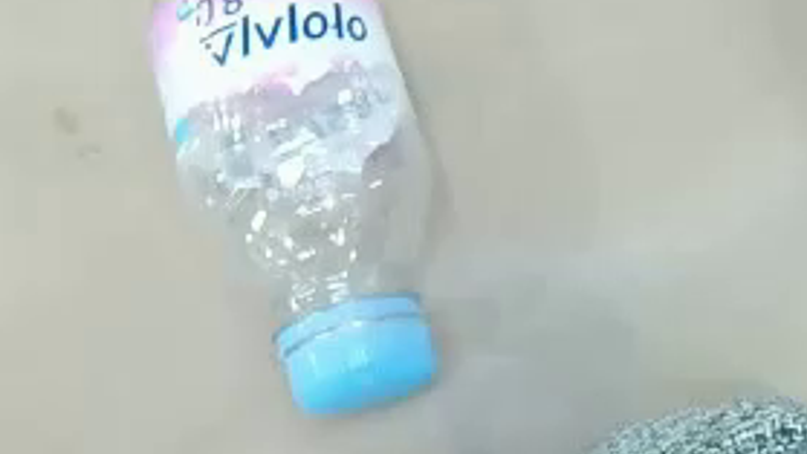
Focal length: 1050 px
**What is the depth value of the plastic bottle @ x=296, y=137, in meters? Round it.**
approx. 0.22 m

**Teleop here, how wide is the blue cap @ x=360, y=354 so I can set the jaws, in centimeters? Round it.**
approx. 2 cm

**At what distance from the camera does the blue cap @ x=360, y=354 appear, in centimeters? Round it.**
approx. 22 cm

